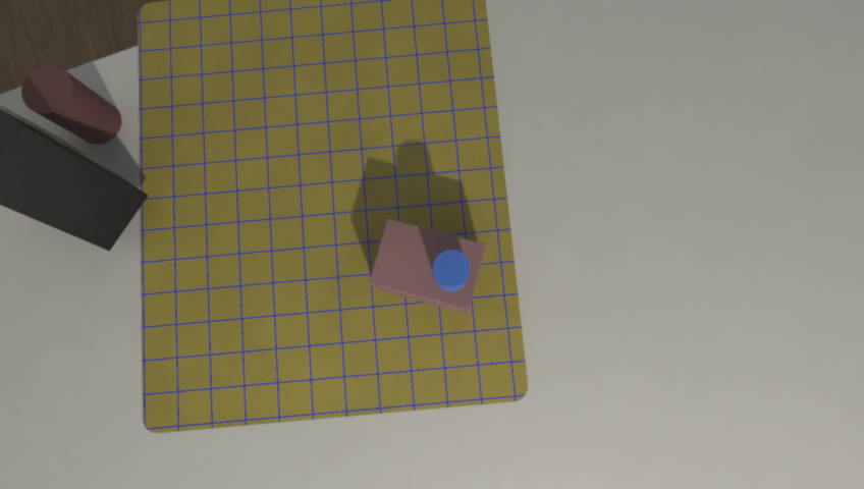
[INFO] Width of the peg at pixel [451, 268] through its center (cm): 2.2 cm
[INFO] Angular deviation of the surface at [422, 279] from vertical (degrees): 90 deg
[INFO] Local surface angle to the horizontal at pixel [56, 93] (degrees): 0 deg
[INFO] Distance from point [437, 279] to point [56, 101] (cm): 28.1 cm
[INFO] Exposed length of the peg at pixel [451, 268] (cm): 3.2 cm
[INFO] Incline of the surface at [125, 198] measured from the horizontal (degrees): 66 deg
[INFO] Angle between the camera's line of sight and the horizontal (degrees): 81 deg
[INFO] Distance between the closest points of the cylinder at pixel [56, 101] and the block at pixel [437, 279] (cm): 22.5 cm
